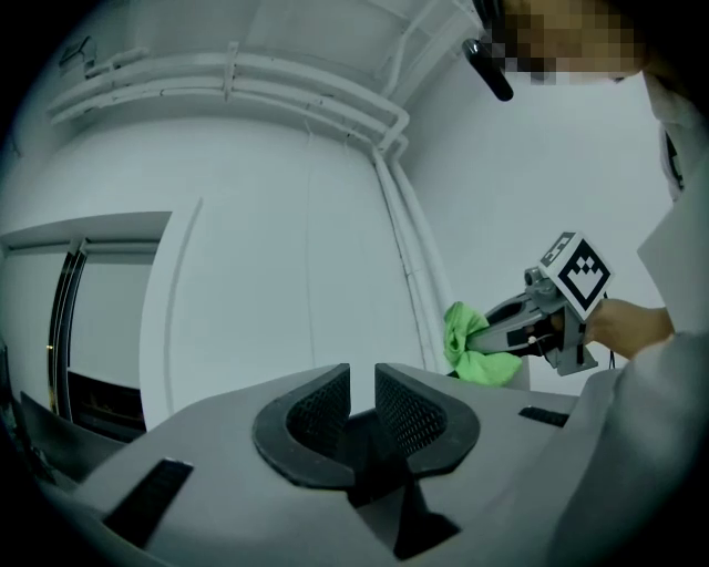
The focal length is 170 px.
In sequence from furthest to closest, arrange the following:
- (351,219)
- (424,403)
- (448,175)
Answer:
(448,175) > (351,219) > (424,403)

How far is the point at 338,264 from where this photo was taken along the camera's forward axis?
710mm

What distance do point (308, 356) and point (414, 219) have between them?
1035mm

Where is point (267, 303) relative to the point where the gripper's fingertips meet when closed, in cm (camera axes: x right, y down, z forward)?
(-31.4, 1.9, 40.9)

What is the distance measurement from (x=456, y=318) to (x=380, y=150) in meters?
1.511

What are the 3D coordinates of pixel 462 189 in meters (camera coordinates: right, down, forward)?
(0.751, -0.673, 1.010)

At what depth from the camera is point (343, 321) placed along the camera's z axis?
0.626m

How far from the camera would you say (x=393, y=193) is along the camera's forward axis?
3.344 feet

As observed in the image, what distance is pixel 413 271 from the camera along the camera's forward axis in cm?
80.2

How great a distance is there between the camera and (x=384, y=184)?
41.25 inches

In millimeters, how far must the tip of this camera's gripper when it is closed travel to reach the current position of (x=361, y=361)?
549

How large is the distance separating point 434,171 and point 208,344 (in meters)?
1.784

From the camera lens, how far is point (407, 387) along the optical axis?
0.079 meters

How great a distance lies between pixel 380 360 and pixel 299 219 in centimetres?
69.4

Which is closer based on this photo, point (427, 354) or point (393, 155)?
point (427, 354)

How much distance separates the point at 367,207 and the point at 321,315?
69.2cm

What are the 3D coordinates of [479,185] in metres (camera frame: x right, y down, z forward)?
(0.818, -0.662, 0.900)

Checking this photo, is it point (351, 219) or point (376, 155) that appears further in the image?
point (376, 155)

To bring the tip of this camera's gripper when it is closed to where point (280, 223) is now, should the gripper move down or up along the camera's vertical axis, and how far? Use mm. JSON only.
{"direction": "up", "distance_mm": 304}

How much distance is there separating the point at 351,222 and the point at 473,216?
0.825 metres

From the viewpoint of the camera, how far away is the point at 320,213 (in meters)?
0.766

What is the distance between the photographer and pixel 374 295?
0.741m

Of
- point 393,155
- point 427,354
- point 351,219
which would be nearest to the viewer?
point 427,354

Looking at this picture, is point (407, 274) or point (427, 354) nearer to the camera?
point (427, 354)

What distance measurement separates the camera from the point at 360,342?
0.627 meters

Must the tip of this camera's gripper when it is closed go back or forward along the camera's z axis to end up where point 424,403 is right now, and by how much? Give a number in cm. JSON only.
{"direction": "back", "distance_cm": 4.5}

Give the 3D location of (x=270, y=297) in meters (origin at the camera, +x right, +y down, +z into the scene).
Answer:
(-0.300, 0.051, 0.531)
